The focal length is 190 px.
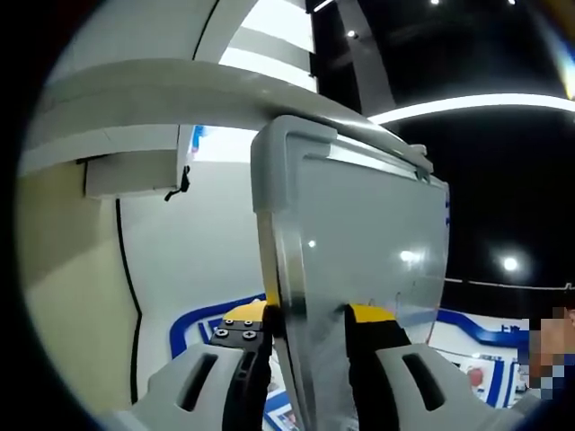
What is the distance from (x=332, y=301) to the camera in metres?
0.12

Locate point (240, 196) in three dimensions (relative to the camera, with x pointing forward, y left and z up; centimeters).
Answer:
(143.1, 45.7, 16.1)

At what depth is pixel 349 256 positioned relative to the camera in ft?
0.44

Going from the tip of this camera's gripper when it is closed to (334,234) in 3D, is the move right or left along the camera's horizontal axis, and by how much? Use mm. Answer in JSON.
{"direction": "right", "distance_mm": 26}

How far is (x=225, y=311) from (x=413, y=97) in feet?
8.85

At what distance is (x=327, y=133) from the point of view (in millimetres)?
115

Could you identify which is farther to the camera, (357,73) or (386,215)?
(357,73)

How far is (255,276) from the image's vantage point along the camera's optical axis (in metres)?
1.54

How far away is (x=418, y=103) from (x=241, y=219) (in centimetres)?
195.7

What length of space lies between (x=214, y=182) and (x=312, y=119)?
134.4 cm

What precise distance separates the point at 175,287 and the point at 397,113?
247.7cm

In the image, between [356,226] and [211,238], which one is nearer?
[356,226]

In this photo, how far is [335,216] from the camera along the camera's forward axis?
0.415ft

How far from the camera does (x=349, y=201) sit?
0.14 metres

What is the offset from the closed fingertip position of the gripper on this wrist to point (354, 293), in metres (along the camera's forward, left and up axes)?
(0.015, -0.047, -0.011)

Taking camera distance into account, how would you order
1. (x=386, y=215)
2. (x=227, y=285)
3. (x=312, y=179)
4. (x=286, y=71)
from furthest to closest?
(x=286, y=71), (x=227, y=285), (x=386, y=215), (x=312, y=179)

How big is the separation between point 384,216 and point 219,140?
4.698 feet

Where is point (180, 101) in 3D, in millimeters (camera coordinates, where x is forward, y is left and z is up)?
(72, 63, 61)

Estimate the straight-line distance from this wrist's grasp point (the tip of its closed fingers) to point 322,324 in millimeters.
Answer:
32

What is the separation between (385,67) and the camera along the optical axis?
1596 millimetres

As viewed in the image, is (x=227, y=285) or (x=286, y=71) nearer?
(x=227, y=285)

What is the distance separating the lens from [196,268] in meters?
1.21

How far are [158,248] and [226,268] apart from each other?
1.830 feet

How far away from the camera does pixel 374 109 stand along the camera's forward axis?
6.040 ft

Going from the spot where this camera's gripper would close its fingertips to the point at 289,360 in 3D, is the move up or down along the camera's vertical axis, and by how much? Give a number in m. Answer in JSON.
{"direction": "down", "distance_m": 0.036}

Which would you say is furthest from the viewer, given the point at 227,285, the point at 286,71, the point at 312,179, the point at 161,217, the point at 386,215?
the point at 286,71

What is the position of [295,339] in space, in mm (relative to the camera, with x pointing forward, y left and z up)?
(92, 2, -70)
